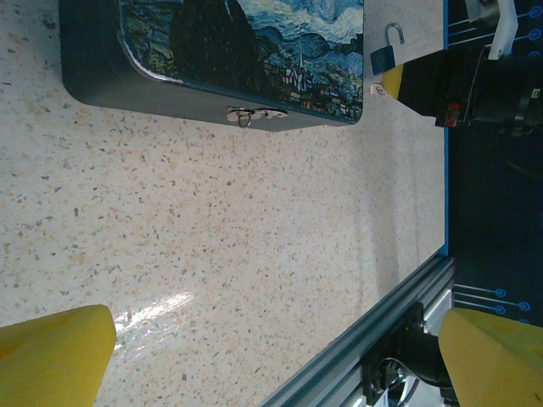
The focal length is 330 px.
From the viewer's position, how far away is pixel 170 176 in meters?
0.21

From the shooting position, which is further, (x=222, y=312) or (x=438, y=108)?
(x=438, y=108)

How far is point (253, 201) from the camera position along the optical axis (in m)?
0.26

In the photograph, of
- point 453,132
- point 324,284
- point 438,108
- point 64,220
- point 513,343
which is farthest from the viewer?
point 453,132

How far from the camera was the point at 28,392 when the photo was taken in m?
0.06

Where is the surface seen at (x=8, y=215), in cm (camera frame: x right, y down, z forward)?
(-12.0, 0.6, 15.0)

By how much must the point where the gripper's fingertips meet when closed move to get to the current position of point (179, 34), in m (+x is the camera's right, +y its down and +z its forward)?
(-0.037, -0.100, 0.034)

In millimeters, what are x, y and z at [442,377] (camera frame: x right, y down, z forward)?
(213, 217, 406)

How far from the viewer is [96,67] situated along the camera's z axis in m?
0.13

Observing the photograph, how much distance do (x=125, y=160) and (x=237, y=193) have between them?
0.288 feet

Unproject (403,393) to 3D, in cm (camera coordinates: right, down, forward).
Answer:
(20.4, 29.5, 50.4)

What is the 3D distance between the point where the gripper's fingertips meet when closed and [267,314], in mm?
198

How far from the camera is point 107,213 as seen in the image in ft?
0.60

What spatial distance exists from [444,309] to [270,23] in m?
0.69

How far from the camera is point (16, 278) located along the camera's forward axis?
0.15 m

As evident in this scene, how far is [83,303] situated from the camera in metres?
0.17

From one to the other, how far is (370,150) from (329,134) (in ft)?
0.30

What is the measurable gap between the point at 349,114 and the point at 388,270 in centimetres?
30.3

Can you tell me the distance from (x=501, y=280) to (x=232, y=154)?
667mm

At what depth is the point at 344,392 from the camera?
38.5 centimetres

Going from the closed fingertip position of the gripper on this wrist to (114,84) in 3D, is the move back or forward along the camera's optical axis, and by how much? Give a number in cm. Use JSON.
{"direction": "forward", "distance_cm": 4.1}

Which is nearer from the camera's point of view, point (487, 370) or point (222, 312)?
point (487, 370)

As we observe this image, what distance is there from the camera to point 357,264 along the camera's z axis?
396 millimetres

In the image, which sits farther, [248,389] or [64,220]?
[248,389]

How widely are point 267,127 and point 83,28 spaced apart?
14.3 centimetres

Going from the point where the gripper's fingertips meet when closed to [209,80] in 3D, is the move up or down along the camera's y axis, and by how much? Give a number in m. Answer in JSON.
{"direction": "up", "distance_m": 0.086}

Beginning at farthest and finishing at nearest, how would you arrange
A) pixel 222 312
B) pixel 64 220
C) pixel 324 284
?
1. pixel 324 284
2. pixel 222 312
3. pixel 64 220
